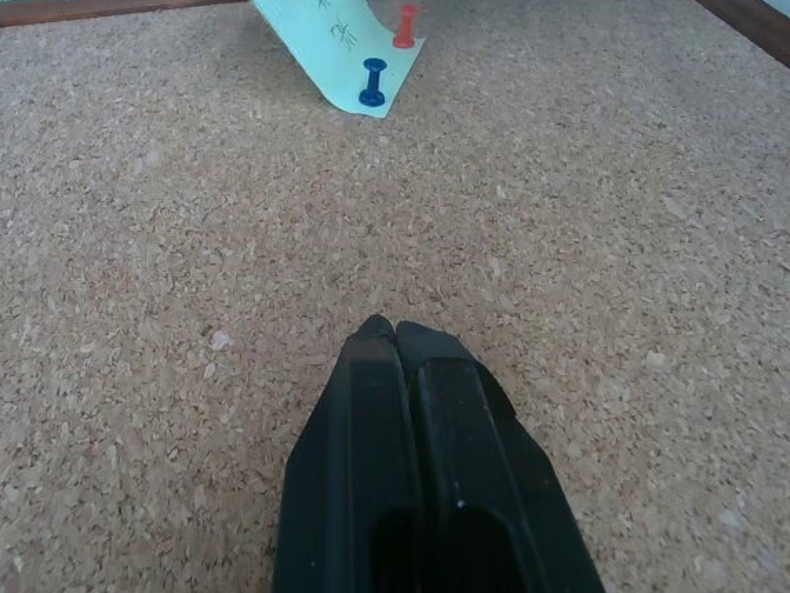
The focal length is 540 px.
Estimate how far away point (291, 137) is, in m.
0.15
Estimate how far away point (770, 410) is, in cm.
9.6
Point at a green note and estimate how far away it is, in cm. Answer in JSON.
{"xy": [321, 14], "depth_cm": 16.4}
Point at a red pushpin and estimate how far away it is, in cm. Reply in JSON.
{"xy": [406, 22], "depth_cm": 17.6}
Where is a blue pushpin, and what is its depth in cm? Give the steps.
Position in the image: (372, 84)
Edges: (371, 106), (374, 58)
Size in the image = √((374 − 371)² + (106 − 58)²) = 48 px
Real size ≈ 1.3 cm
Distance from the camera = focal length × real size / size in the image = 540 × 1.3 / 48 = 14.6 cm
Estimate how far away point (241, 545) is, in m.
0.08
